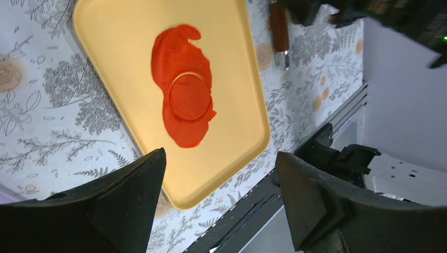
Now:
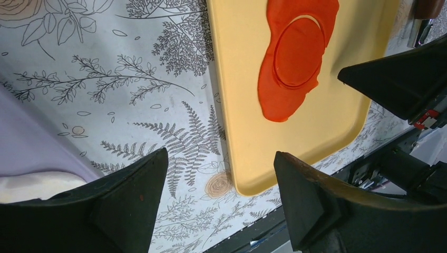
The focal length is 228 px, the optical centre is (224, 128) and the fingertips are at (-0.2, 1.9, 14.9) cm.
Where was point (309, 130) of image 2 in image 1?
[224, 147]
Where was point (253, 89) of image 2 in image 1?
[162, 130]
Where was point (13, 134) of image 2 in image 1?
out of view
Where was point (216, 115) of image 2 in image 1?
[139, 154]
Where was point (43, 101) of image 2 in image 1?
[0, 174]
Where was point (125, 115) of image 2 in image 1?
[65, 170]
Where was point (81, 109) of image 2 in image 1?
[30, 173]
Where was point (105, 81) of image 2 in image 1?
[45, 150]
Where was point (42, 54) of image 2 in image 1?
out of view
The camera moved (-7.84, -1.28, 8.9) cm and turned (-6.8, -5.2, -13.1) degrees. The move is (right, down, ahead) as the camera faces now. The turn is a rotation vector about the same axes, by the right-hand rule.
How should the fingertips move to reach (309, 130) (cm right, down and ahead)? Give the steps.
Match in image 1: (224, 147)
Lens distortion: small
With the camera's turn undone = (224, 147) rotated by (6.8, 5.2, 13.1) degrees = (243, 122)
Shift in x = 243 - 309 = -66 px
Pixels from centre = 243 - 224 = 19 px
Depth = (focal length · move right - pixels from centre · move ahead) / shift = (228 · (-7.84) - 19 · 8.9) / (-66) = (-1787.52 - 169.1) / (-66) = -1956.62 / (-66) = 29.6 cm
Right of the camera = (x - centre x) · depth / focal length = (309 - 224) · 29.6 / 228 = 11.0 cm
Down from the camera = (y - centre y) · depth / focal length = (130 - 128) · 29.6 / 228 = 0.3 cm
Offset = (right, down, depth) - fingertips = (11.0, 0.3, 29.6) - (-0.2, 1.9, 14.9) = (11.2, -1.6, 14.7) cm
Between the fingers? no
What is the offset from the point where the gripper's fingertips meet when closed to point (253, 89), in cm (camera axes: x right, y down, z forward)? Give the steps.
Match in image 1: (162, 130)
Lens distortion: small
With the camera's turn undone = (162, 130) rotated by (6.8, 5.2, 13.1) degrees = (187, 92)
Shift in x = 187 - 253 = -66 px
Pixels from centre = 187 - 224 = -37 px
Depth = (focal length · move right - pixels from centre · move ahead) / shift = (228 · (-7.84) - (-37) · 8.9) / (-66) = (-1787.52 - (-329.3)) / (-66) = -1458.22 / (-66) = 22.1 cm
Right of the camera = (x - centre x) · depth / focal length = (253 - 224) · 22.1 / 228 = 2.8 cm
Down from the camera = (y - centre y) · depth / focal length = (89 - 128) · 22.1 / 228 = -3.8 cm
Offset = (right, down, depth) - fingertips = (2.8, -3.8, 22.1) - (-0.2, 1.9, 14.9) = (3.0, -5.7, 7.2) cm
Between the fingers? no
